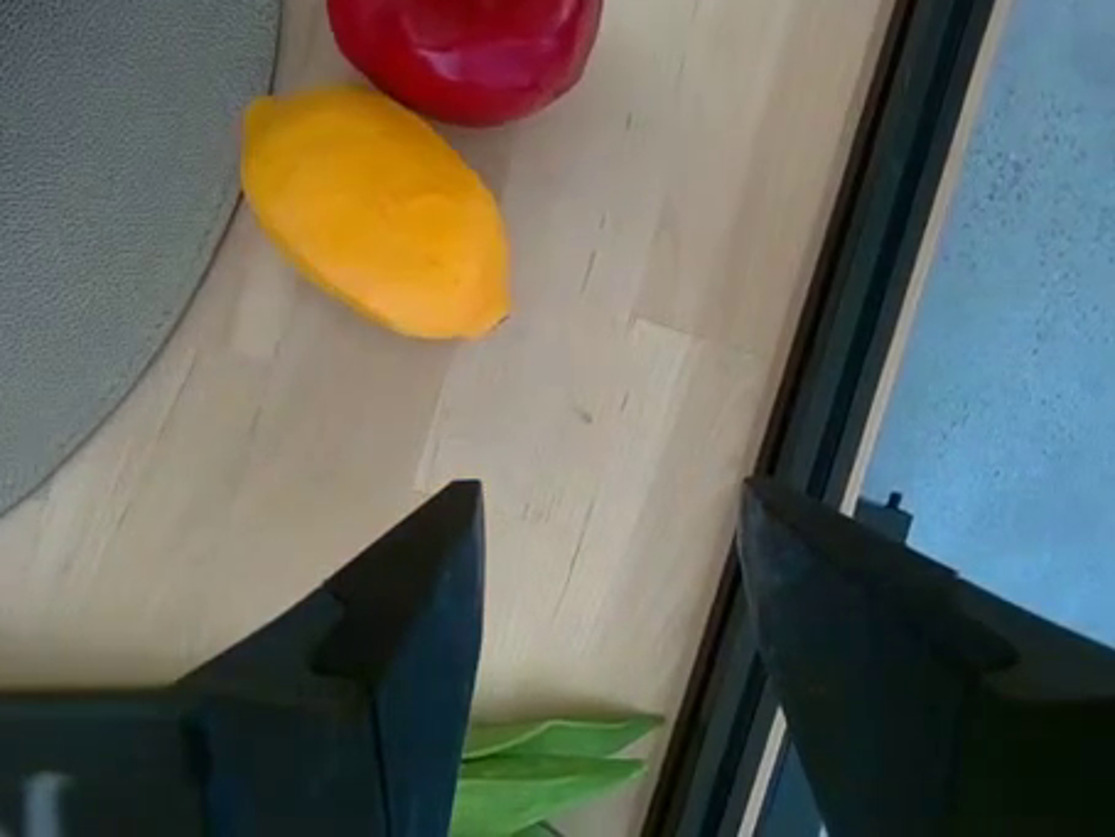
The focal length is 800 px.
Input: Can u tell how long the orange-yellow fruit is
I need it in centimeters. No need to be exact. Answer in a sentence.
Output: I'd guess 8 cm.
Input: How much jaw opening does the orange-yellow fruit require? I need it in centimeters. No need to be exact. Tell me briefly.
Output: 5 cm wide.
